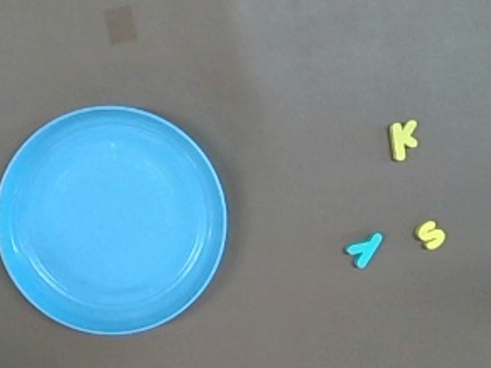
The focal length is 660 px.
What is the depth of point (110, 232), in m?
0.579
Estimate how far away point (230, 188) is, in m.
0.581
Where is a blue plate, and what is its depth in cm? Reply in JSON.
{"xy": [112, 205], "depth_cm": 57.7}
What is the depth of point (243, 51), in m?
0.567
